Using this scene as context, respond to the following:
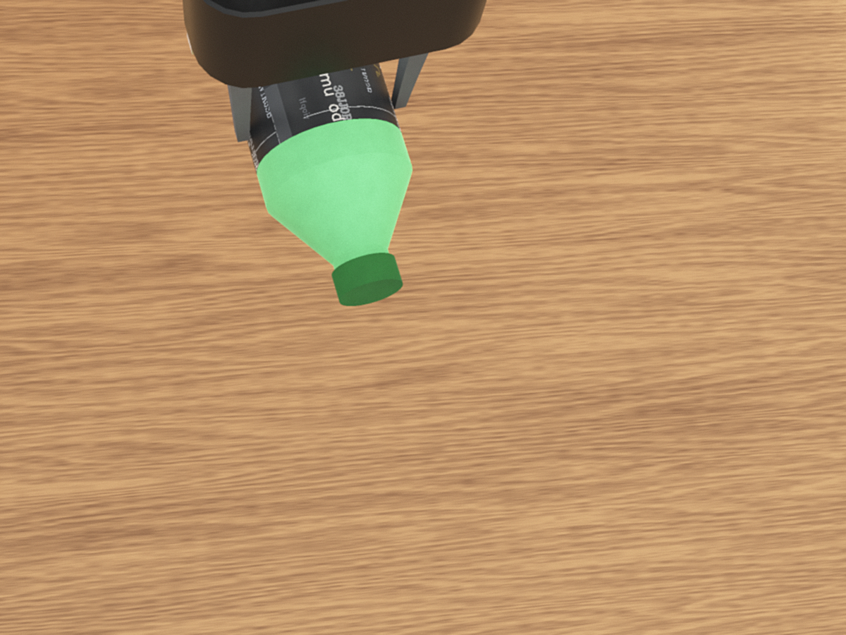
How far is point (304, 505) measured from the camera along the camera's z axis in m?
1.388

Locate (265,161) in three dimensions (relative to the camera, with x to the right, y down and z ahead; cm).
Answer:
(-7.1, -7.0, 61.1)

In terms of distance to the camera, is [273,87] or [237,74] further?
[273,87]

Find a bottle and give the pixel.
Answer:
(335, 173)

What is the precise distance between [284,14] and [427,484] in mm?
976

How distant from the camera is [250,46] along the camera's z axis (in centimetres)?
49.4

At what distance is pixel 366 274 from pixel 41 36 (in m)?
1.042

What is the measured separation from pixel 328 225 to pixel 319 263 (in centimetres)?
87.4

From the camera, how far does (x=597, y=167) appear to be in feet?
5.103

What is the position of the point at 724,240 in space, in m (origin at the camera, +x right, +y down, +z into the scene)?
(0.344, -0.087, 1.547)

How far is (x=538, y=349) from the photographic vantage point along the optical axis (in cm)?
147.6

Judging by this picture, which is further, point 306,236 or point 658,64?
point 658,64

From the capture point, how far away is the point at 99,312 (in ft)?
4.671

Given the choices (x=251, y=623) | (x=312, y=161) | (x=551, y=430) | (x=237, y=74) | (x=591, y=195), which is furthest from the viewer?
(x=591, y=195)

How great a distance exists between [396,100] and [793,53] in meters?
1.131

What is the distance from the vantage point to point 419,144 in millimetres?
1535

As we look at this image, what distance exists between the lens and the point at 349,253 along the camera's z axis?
0.605 metres

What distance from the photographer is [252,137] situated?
2.031ft
